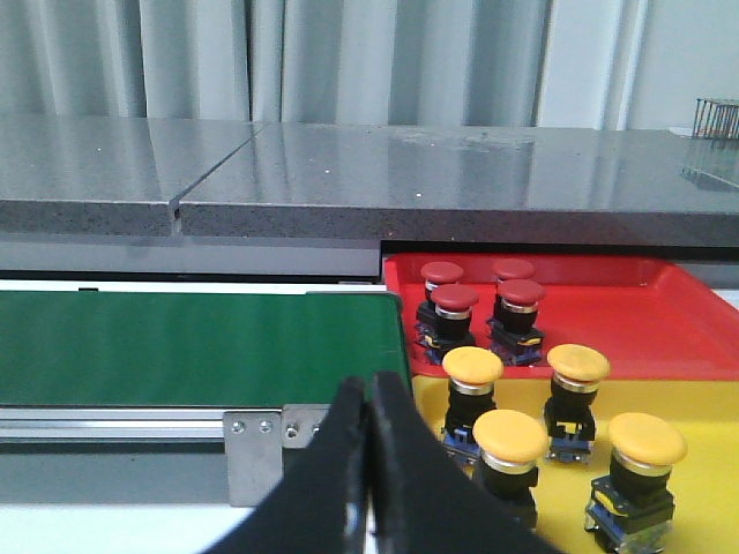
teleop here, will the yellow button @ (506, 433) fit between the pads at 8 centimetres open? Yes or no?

Yes.

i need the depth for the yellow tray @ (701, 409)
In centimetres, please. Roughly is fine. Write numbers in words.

Forty-three centimetres.

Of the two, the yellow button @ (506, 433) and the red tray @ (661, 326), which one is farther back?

The red tray.

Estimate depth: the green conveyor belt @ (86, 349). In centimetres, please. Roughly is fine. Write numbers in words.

Thirty-eight centimetres.

